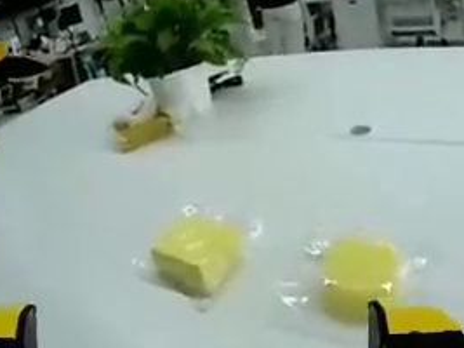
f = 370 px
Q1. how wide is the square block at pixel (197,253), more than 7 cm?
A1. Yes

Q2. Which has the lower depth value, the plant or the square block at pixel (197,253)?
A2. square block

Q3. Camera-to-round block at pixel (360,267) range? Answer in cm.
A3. 30.2

